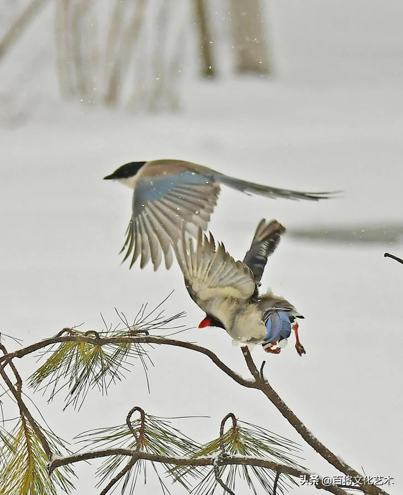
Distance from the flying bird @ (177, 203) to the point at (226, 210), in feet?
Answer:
1.6 feet.
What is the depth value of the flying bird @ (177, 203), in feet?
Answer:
4.3 feet.
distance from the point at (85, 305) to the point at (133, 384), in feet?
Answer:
0.7 feet.
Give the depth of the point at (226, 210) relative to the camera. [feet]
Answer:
5.9 feet.
